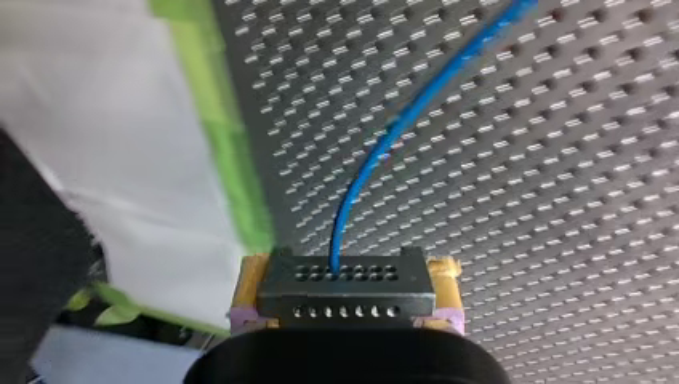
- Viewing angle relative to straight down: 46 deg
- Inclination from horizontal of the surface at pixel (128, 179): 5 deg
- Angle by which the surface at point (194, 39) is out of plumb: 89 deg
